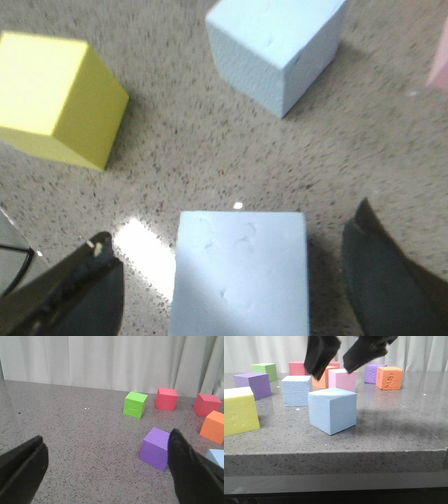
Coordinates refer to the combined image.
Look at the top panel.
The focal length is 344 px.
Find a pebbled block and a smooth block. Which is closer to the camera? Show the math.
Pebbled block: pixel (276, 46), depth ≈ 18.8 cm
Smooth block: pixel (241, 273), depth ≈ 15.0 cm
Comparison: 15.0 < 18.8
Closer: smooth block
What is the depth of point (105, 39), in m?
0.285
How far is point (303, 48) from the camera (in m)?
0.187
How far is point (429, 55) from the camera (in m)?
0.240
